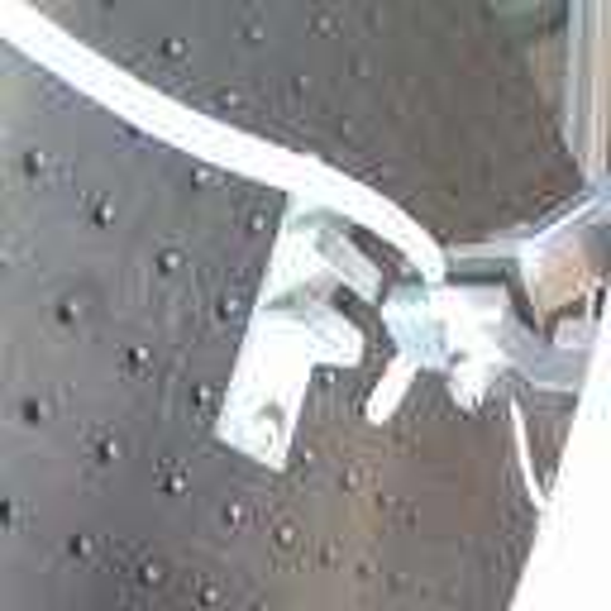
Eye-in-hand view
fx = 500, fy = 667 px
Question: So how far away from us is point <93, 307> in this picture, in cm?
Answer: Approx. 14.7 centimetres.

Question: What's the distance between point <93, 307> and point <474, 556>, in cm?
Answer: Approx. 23.7 centimetres.

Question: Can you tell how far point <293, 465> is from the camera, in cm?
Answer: Approx. 19.3 centimetres.

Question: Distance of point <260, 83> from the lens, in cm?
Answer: Approx. 18.5 centimetres.

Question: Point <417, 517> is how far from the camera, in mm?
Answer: Approx. 239 millimetres.

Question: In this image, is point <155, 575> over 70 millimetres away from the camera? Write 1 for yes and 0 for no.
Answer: 1

